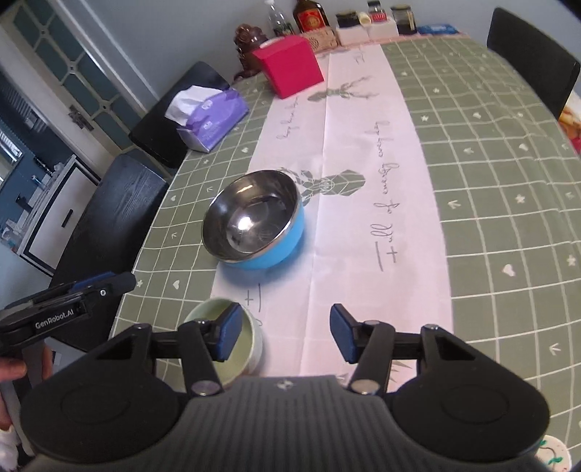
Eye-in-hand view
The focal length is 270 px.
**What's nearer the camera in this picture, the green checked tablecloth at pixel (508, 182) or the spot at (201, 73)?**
green checked tablecloth at pixel (508, 182)

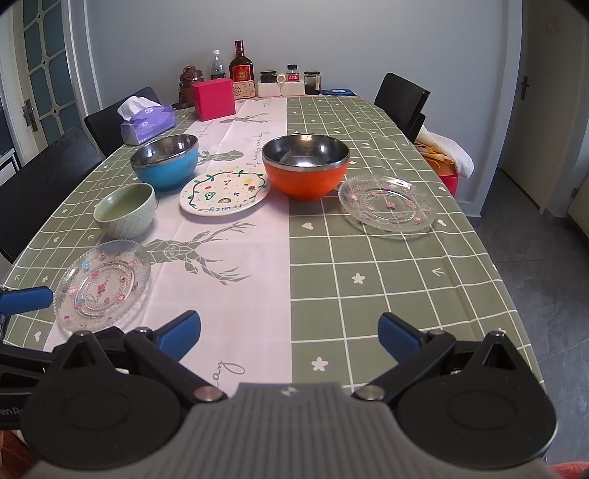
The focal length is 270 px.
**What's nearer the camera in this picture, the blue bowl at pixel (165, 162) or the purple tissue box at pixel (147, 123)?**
blue bowl

